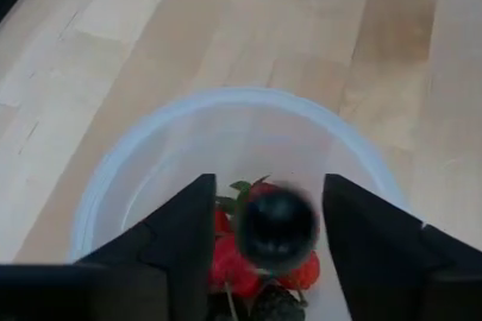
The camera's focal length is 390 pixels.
Teleop question: on the wrist feed, do I drive up or down to aim at the dark fruit near (277, 315)?
A: down B: up
A
How far does the hand need to go straight ahead to be even with the dark fruit near (277, 315)?
A: 2.2 inches B: 0.9 inches C: 1.4 inches D: 3.5 inches
C
Sideways move to line up with the dark fruit near (277, 315), please. In inches, please.
right: 0.3 inches
